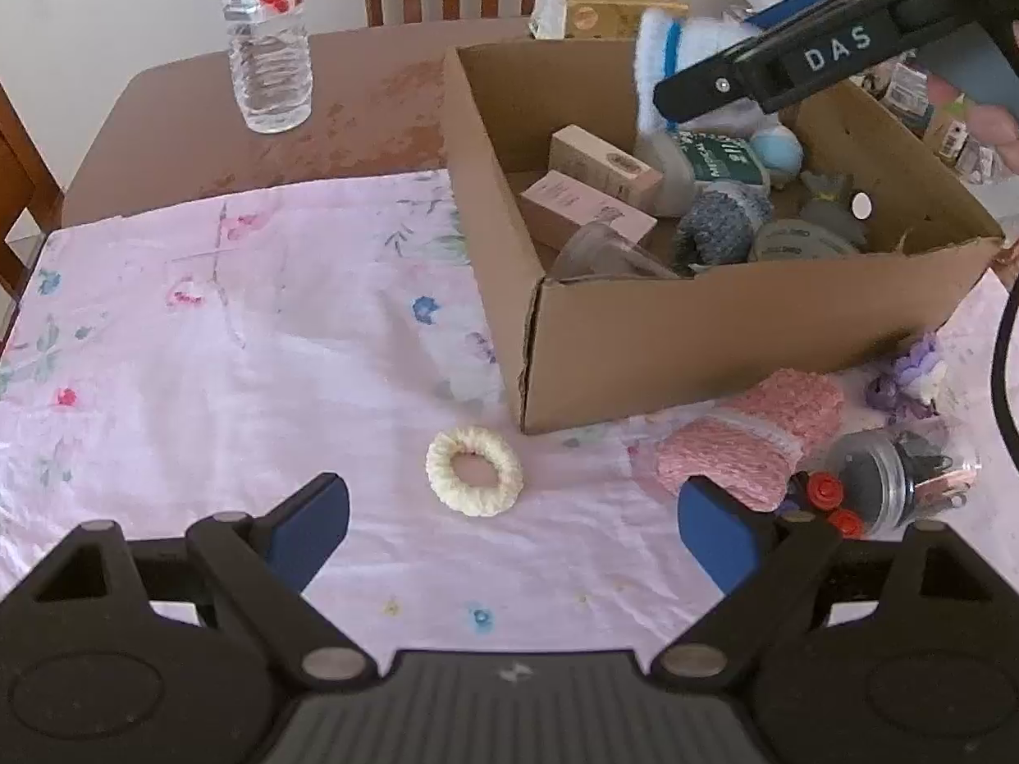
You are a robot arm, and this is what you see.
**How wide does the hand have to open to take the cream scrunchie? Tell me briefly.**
The width of the cream scrunchie is 42 millimetres.

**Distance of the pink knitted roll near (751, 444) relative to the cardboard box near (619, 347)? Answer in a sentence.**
The Euclidean distance from the cardboard box near (619, 347) to the pink knitted roll near (751, 444) measures 70 millimetres.

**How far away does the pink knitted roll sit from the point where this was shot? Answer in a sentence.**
Measured from the camera, the pink knitted roll is 241 millimetres away.

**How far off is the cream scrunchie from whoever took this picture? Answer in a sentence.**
The camera sees the cream scrunchie at a depth of 282 millimetres.

